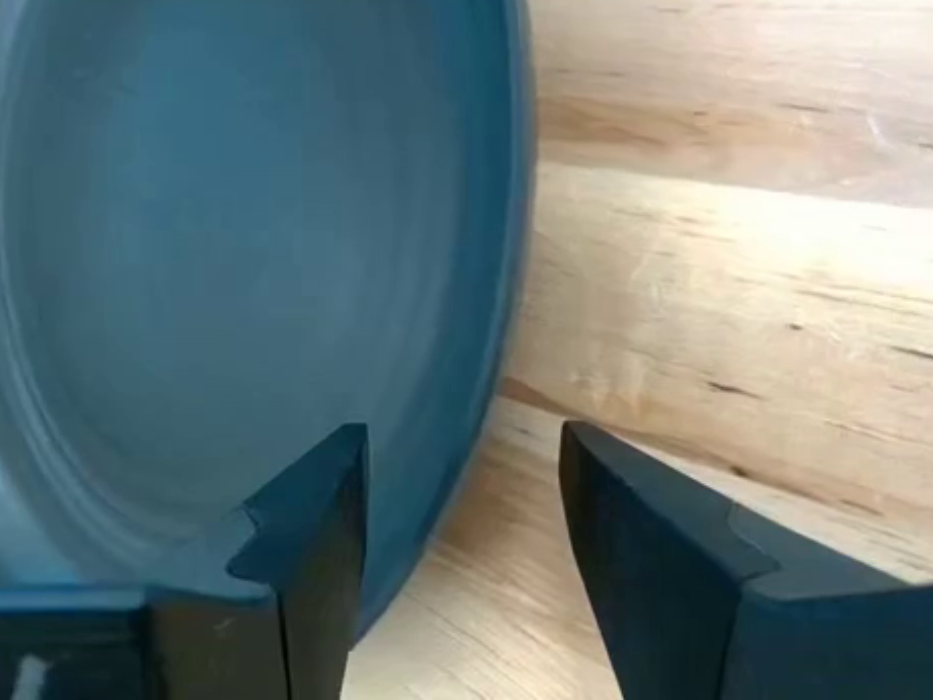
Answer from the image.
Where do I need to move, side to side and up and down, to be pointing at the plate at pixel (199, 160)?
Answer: About 69 millimeters to the left and 38 millimeters up.
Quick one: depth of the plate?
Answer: Depth: 181 millimeters.
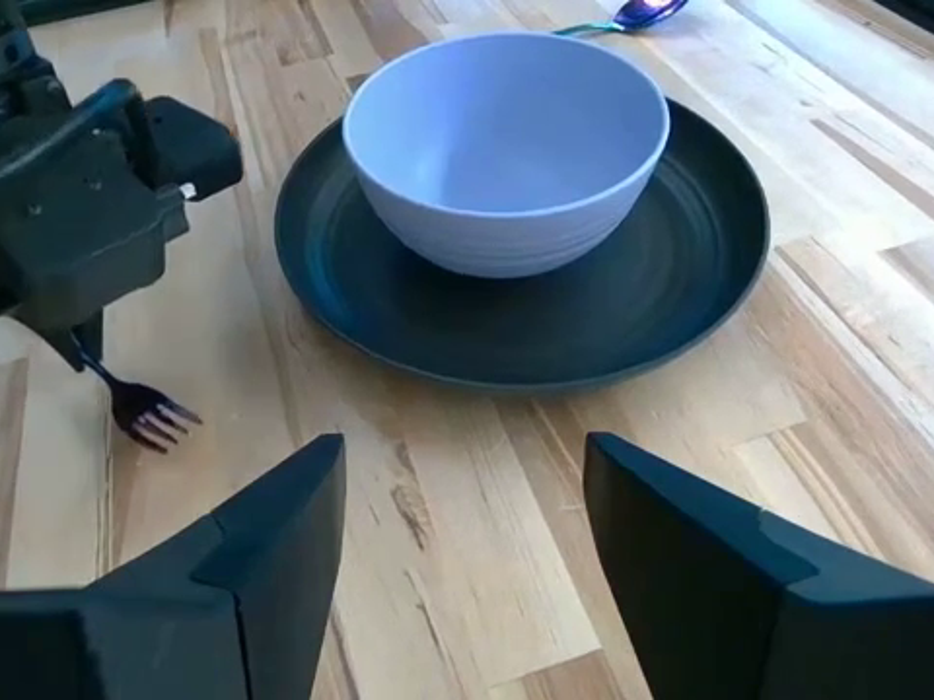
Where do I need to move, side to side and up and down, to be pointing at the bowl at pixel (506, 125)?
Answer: About 42 millimeters to the right and 50 millimeters up.
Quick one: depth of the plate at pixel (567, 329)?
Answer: Depth: 315 millimeters.
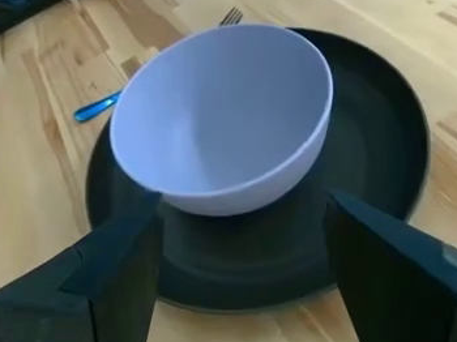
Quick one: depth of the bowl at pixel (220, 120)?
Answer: Depth: 353 millimeters.
